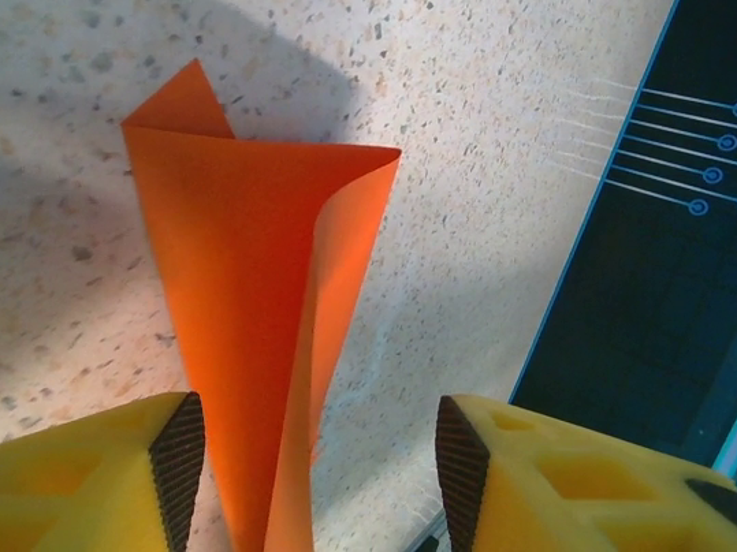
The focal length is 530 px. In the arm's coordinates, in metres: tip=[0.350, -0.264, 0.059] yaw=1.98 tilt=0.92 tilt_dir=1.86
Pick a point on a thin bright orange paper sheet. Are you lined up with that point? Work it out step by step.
Thin bright orange paper sheet: at (264, 227)
Going straight down, the gripper lands at: (180, 327)
Offset right in the image ~ 0.015 m
Offset up in the image ~ 0.023 m
Image right, in the arm's axes = (cos(yaw), sin(yaw)) = (cos(1.98), sin(1.98)) = (-0.398, 0.917)
Image up, in the arm's axes = (-sin(yaw), cos(yaw)) = (-0.917, -0.398)
Move = offset right * image right + offset up * image up = 0.015 * (-0.398, 0.917) + 0.023 * (-0.917, -0.398) = (-0.027, 0.005) m
Goal = tip + move = (0.350, -0.264) + (-0.027, 0.005) = (0.323, -0.259) m
Length of the move = sqrt((-0.027)**2 + 0.005**2) = 0.027 m
Lined up (within 0.02 m)? 0.027 >= 0.02, so no
